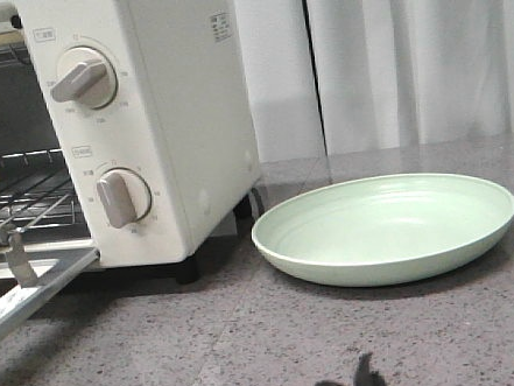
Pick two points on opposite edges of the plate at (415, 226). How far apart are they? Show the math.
Physical span ~ 18.1 cm
Edges: (255, 245), (512, 216)
Apparent span = sqrt((512 - 255)**2 + (245 - 216)**2) = 259 px
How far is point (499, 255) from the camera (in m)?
0.398
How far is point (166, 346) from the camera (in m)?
0.346
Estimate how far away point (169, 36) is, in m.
0.389
